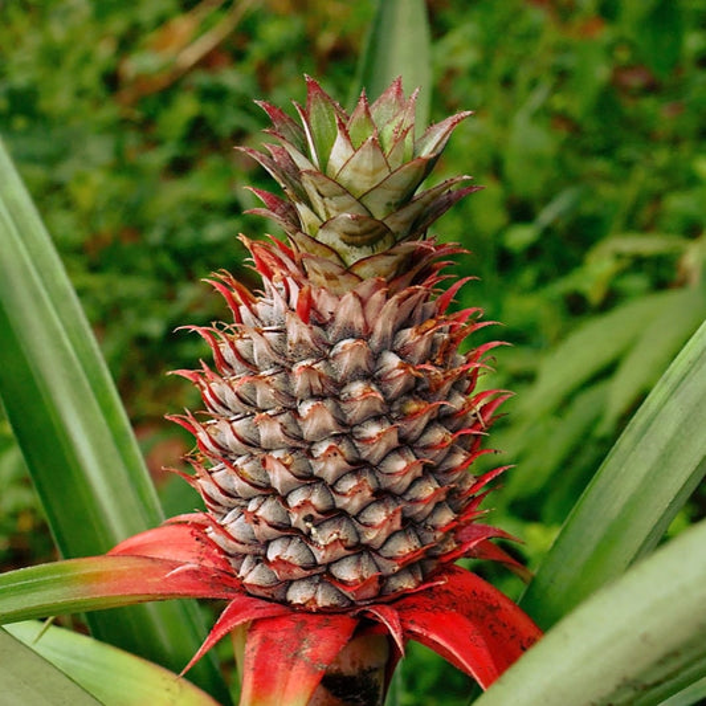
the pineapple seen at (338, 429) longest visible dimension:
23.5 cm
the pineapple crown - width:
9.2 cm
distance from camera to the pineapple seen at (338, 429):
50.1 cm
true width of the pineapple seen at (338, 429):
11.7 cm
